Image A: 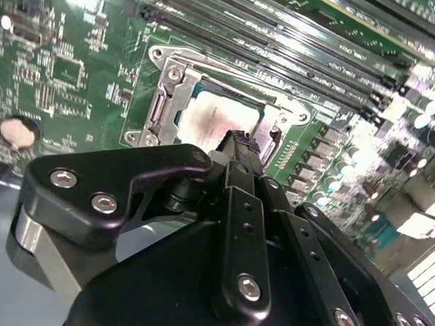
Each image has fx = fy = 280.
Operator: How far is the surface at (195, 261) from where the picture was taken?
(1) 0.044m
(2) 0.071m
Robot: 2
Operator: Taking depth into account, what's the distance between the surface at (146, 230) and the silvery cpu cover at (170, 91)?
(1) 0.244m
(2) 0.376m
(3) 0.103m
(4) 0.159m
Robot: 3
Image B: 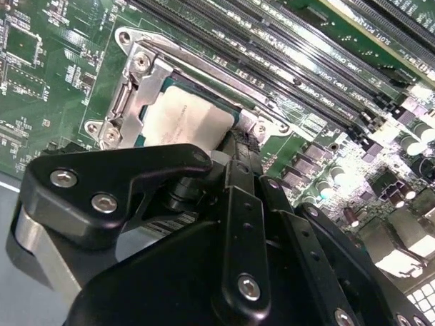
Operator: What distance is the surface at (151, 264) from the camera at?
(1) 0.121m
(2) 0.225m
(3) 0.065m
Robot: 3
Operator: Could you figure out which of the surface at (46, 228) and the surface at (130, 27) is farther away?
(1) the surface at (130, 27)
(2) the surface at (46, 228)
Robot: 1
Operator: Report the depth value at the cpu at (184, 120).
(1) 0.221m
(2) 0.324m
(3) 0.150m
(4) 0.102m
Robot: 3
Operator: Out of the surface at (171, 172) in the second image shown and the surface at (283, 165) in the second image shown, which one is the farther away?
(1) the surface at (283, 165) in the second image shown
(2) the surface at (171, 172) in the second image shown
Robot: 1
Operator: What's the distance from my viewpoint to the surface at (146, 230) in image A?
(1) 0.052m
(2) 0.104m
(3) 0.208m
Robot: 3
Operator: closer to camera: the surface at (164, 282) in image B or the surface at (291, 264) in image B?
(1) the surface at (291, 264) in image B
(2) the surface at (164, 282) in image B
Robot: 2
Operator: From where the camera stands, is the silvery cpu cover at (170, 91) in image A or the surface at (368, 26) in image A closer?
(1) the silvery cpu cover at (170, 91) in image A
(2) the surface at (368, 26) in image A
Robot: 2
